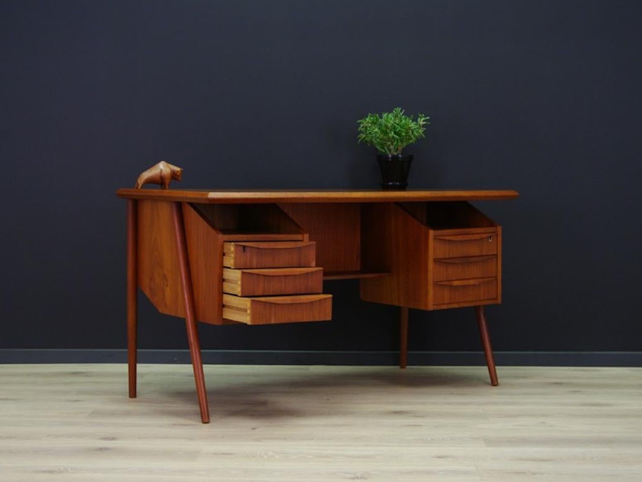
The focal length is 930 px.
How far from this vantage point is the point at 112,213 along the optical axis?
11.3 feet

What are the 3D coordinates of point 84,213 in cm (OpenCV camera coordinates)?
(-88, -10, 343)

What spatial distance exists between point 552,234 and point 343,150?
2.74 feet

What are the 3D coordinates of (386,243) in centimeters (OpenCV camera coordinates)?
(21, 1, 306)

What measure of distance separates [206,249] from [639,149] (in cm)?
178

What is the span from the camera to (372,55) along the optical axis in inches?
135

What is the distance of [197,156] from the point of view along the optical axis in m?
3.42

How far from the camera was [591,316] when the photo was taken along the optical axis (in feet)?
11.4

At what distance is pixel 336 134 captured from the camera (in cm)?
343

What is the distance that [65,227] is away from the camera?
3432 millimetres

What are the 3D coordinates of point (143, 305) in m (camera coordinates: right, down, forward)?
(-0.66, 0.24, 3.45)

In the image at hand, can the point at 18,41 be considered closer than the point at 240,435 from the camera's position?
No

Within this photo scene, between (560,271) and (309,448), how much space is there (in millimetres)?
1499

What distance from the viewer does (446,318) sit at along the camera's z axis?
3488 mm

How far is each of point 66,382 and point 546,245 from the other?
1.79 m

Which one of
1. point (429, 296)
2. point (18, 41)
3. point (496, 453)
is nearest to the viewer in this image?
point (496, 453)

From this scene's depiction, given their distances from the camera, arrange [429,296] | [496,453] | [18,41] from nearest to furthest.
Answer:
[496,453] → [429,296] → [18,41]

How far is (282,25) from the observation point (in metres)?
3.42

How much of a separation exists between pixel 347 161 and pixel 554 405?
3.81 ft

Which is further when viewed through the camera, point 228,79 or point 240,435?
point 228,79

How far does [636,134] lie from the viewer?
344 cm

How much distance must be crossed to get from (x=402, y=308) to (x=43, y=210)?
1.37 meters

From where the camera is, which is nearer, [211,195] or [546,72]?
[211,195]
